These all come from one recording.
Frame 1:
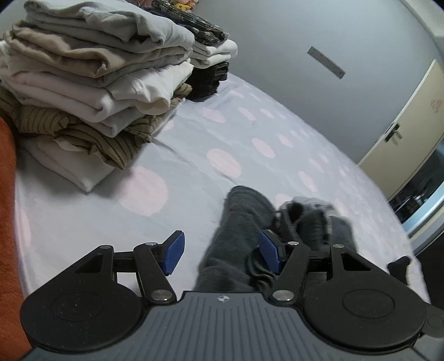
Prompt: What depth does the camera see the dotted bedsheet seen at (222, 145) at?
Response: 40.9 centimeters.

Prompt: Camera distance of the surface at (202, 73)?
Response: 44.2 centimeters.

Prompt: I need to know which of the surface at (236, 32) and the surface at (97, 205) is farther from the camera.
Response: The surface at (236, 32).

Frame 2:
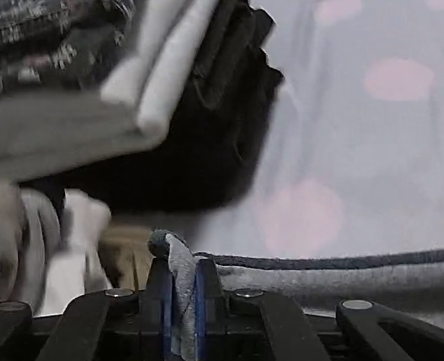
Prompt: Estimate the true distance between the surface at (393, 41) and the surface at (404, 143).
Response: 16.3 centimeters.

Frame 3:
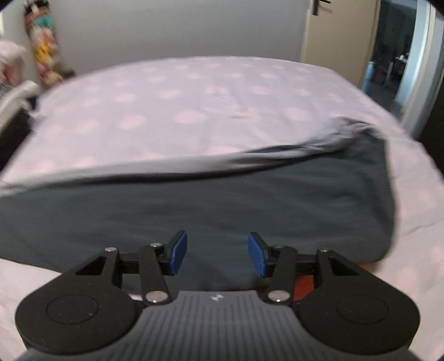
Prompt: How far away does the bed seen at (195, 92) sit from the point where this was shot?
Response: 59.3 centimeters.

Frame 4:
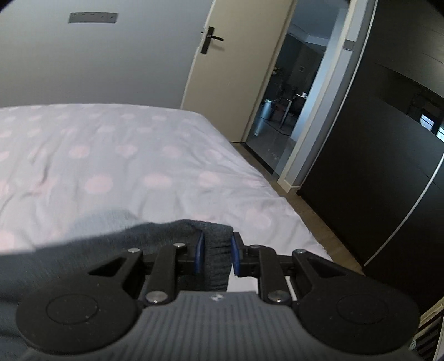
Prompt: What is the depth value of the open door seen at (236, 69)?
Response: 156.9 centimeters.

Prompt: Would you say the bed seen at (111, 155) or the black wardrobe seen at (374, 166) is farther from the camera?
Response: The black wardrobe.

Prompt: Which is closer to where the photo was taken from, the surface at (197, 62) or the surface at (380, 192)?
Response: The surface at (380, 192).

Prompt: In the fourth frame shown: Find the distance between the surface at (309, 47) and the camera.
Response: 267.3 centimeters.

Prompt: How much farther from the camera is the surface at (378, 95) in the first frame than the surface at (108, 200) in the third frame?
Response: 117.5 centimeters.

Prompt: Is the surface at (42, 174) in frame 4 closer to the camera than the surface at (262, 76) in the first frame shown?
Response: Yep.

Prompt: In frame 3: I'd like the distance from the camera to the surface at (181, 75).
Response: 70.5 centimeters.

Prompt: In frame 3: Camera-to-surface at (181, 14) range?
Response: 122.3 centimeters.

